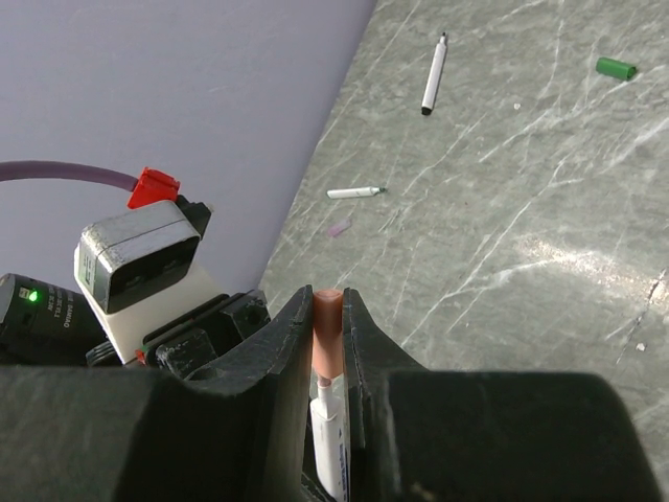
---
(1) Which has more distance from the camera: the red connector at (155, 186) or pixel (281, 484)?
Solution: The red connector at (155, 186)
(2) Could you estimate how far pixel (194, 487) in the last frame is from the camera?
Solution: 0.044 meters
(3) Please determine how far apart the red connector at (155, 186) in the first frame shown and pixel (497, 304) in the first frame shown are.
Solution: 0.316 meters
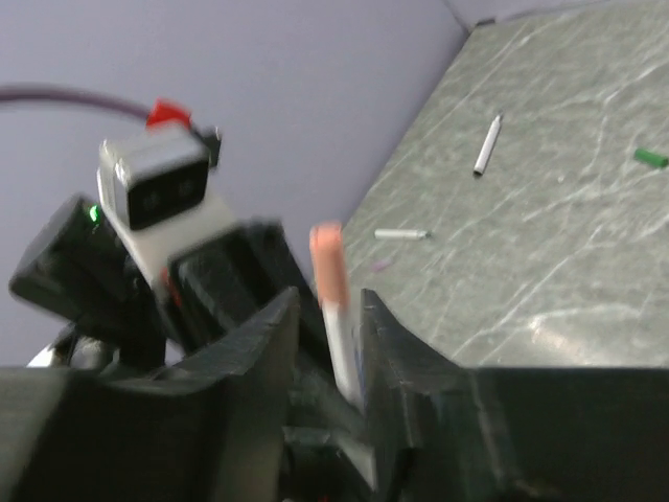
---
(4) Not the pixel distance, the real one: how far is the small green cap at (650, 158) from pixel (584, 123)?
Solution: 0.104 meters
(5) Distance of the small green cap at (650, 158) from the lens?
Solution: 0.425 meters
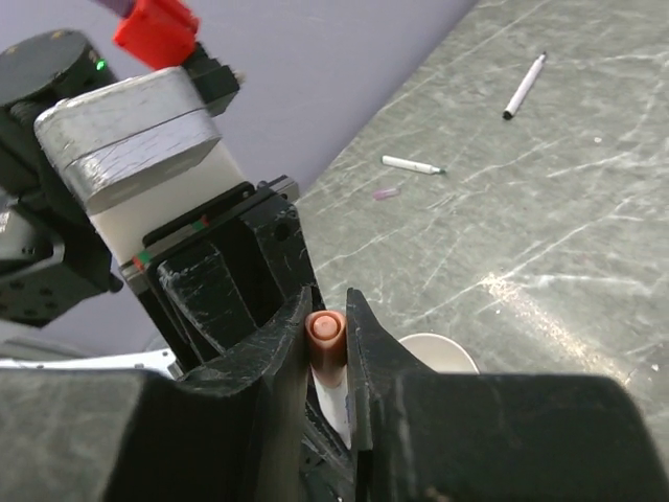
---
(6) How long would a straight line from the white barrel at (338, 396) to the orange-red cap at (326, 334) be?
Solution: 0.043 meters
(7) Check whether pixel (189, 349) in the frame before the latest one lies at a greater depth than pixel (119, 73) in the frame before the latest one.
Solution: No
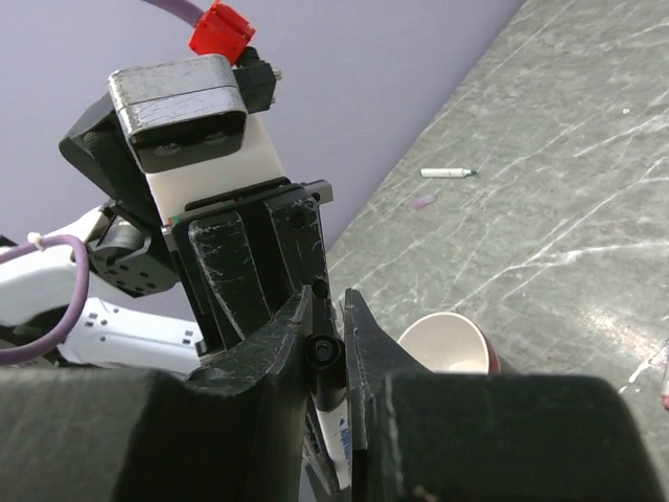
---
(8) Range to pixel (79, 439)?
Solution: 0.031 meters
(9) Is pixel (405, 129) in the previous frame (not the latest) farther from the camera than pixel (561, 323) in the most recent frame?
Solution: Yes
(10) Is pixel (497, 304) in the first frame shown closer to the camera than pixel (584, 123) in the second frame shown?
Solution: Yes
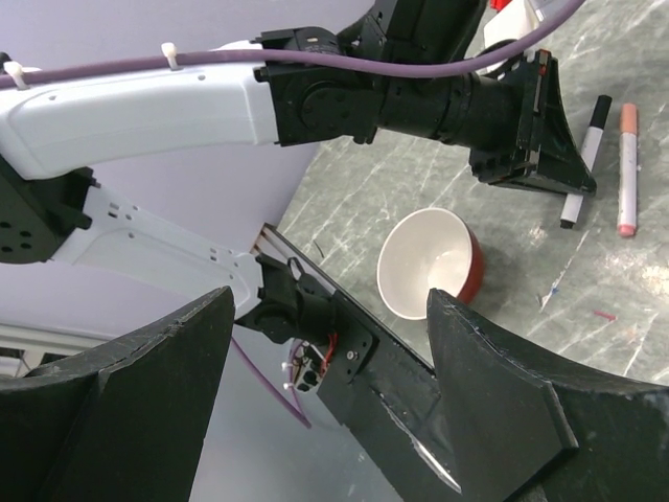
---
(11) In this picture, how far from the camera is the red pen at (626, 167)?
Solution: 0.347 meters
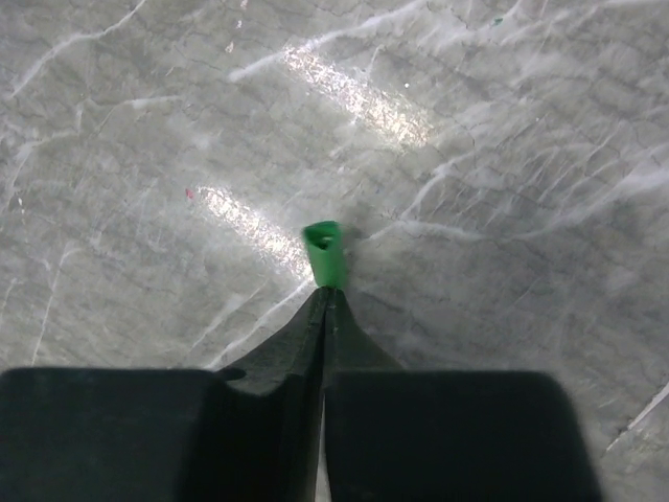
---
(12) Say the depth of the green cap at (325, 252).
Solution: 0.146 meters
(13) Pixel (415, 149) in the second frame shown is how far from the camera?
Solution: 0.714 meters
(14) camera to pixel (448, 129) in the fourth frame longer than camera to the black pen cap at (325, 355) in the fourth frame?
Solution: Yes
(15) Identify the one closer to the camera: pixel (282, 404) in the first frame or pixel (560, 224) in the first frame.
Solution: Pixel (282, 404) in the first frame
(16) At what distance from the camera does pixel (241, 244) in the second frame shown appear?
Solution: 0.212 meters
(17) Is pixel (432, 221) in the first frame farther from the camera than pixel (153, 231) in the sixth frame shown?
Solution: Yes
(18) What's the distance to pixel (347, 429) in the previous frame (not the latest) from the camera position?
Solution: 0.490 meters
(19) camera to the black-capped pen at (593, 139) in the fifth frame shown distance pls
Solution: 0.361 meters
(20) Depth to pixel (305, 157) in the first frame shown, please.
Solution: 0.708 meters
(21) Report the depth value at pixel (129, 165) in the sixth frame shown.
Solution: 0.169 meters
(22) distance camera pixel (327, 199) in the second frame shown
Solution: 0.752 meters
